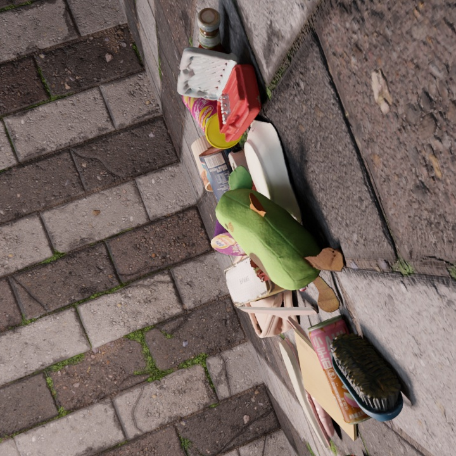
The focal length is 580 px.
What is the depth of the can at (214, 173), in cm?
119.9
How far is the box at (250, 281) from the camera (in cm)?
113.1
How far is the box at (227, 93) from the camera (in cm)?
89.9
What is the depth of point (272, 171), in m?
0.897
